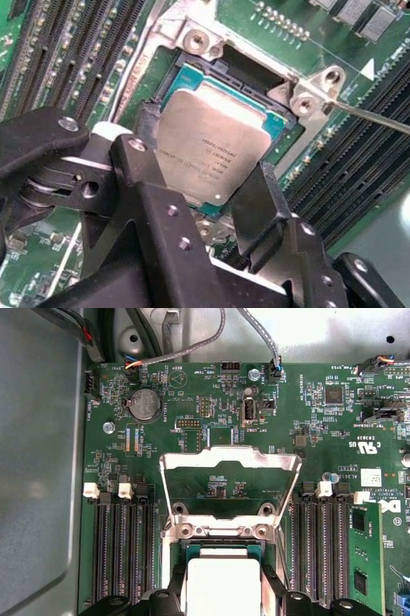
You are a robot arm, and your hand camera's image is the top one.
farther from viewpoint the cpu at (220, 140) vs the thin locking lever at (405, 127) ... The cpu.
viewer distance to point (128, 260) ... 76 mm.
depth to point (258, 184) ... 141 mm.
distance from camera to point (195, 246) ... 78 mm.
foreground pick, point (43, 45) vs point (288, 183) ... Point (43, 45).
